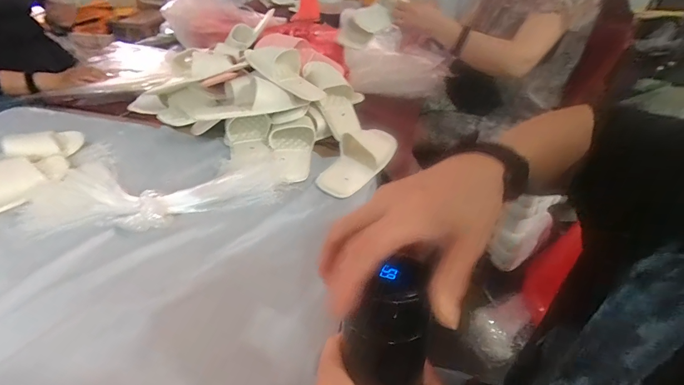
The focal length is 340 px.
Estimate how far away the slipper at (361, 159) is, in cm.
68.8
